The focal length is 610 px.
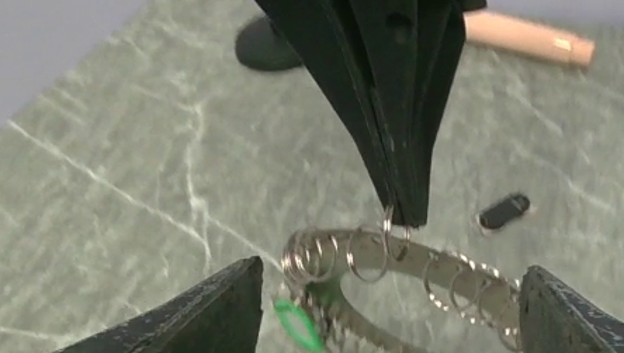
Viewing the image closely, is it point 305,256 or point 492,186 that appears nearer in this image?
point 305,256

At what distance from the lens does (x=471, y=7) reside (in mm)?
222

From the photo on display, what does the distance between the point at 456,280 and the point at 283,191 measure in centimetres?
35.3

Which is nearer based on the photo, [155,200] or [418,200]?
[418,200]

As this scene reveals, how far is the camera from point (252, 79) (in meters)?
0.69

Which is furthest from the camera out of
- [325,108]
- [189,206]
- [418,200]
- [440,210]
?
[325,108]

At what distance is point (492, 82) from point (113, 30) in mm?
485

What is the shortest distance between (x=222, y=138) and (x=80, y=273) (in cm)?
18.2

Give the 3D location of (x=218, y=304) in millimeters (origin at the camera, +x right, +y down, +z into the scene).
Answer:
(-17, 24, 118)

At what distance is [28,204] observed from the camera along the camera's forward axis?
61.4 cm

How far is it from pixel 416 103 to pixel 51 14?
64.8cm

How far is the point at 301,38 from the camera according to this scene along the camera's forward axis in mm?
185

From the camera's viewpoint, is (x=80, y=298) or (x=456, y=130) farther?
(x=456, y=130)

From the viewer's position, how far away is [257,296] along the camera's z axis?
14.8cm

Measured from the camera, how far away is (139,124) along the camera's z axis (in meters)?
0.67

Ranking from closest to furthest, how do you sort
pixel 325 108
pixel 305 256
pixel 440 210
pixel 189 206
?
pixel 305 256, pixel 440 210, pixel 189 206, pixel 325 108

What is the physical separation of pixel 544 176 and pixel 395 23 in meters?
0.38

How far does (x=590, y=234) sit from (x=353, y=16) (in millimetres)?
362

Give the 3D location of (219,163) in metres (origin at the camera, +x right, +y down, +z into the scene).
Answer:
(-0.084, -0.011, 0.603)

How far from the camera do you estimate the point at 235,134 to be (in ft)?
2.07

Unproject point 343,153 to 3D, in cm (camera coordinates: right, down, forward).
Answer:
(3.2, -2.1, 58.1)

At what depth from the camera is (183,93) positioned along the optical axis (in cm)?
69.5

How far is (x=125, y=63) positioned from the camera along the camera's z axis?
2.486 feet
